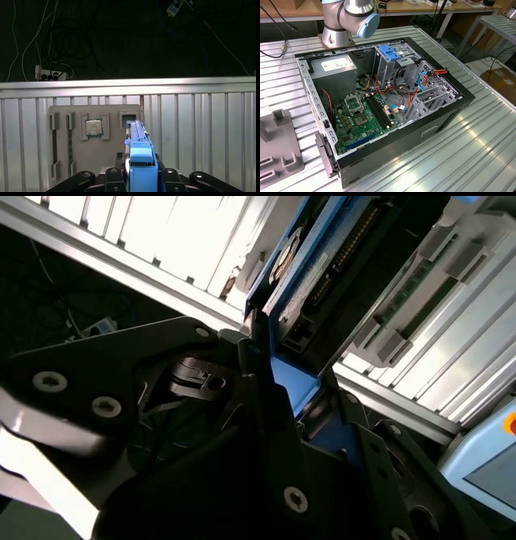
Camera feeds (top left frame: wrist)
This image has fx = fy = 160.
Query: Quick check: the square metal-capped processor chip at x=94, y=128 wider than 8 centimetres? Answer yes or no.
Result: No.
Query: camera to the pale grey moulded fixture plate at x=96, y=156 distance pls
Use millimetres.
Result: 353
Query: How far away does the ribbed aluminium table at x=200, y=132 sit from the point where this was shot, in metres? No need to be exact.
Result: 0.37
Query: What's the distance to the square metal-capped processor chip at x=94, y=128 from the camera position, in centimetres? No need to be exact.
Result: 34
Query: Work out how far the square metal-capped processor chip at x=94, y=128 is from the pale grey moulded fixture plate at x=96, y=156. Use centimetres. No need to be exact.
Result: 7
